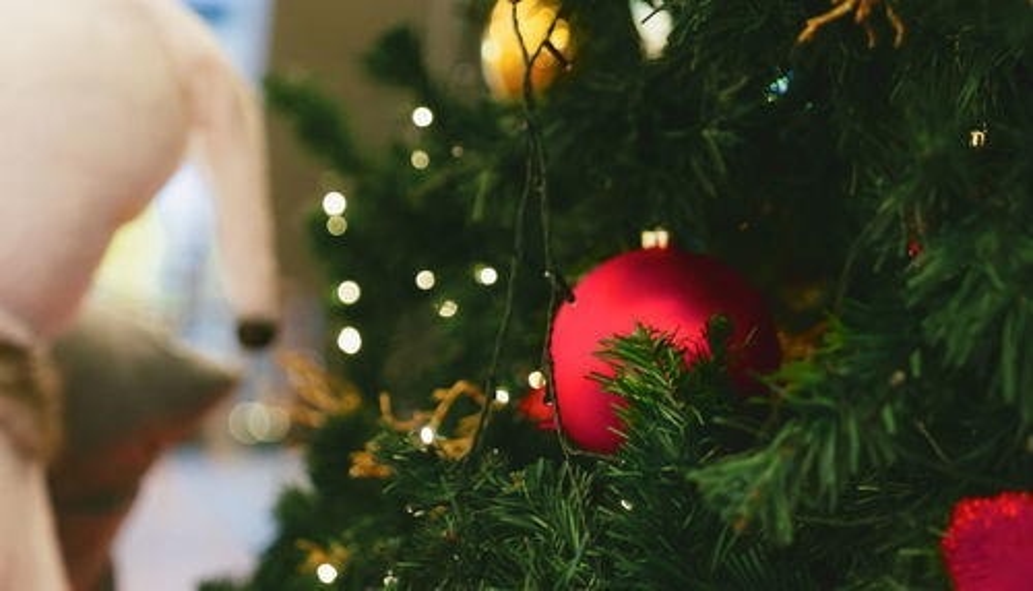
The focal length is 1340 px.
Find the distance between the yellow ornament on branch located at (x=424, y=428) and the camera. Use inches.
20.0 inches
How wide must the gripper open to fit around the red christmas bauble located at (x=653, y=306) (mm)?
74 millimetres
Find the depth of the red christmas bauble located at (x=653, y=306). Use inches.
18.2 inches
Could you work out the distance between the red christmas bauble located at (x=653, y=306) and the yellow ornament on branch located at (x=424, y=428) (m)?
0.105 metres
